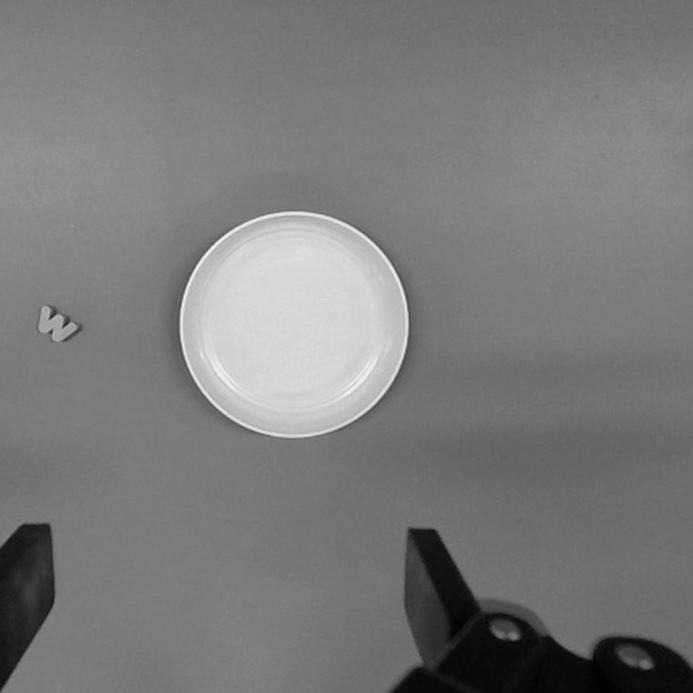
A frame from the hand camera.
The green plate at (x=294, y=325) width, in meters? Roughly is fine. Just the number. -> 0.20
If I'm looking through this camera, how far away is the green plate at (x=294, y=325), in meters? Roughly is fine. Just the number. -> 0.54
